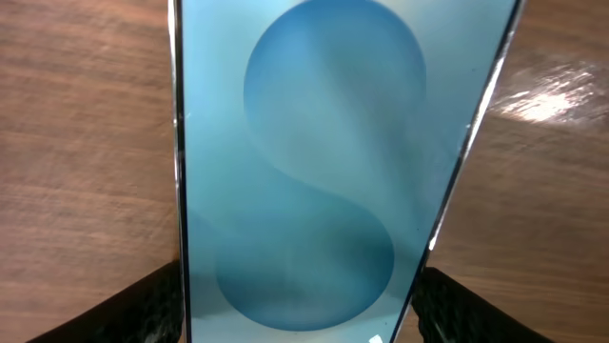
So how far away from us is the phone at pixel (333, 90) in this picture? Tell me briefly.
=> Maybe 7.4 cm.
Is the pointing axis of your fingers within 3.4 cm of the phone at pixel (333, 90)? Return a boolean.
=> false
